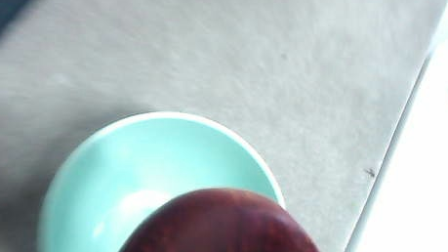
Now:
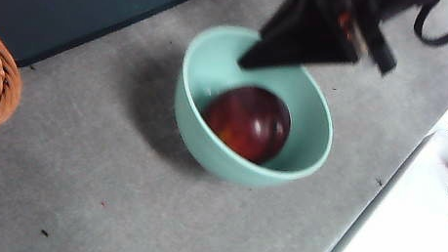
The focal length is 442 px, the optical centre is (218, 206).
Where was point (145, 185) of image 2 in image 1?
out of view
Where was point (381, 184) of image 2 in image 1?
[374, 174]
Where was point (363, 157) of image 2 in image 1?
[343, 146]
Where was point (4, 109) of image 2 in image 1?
out of view
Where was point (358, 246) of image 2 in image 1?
out of view
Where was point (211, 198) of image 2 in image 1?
out of view
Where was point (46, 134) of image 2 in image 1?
out of view
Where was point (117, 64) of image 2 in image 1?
out of view
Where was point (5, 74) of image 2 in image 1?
out of view
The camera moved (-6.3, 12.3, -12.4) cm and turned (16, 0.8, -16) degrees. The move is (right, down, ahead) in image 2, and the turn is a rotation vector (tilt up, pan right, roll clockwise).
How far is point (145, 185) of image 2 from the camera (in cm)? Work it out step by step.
Match in image 1: out of view, so can't triangulate
Depth ≈ 33.1 cm
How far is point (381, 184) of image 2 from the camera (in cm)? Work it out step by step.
Match in image 1: (374, 174)
Lens distortion: small
With the camera's turn undone = (374, 174) rotated by (-16, -0.8, 16) degrees = (357, 342)
Parallax in y = 342 − 184 = 158 px
Pixels from centre = 342 − 206 = 136 px
Depth = (focal length × move down − pixels from centre × move ahead) / parallax = (442 × 12.3 − 136 × (-12.4)) / 158 = (5436.6 − (-1686.4)) / 158 = 7123 / 158 = 45.1 cm
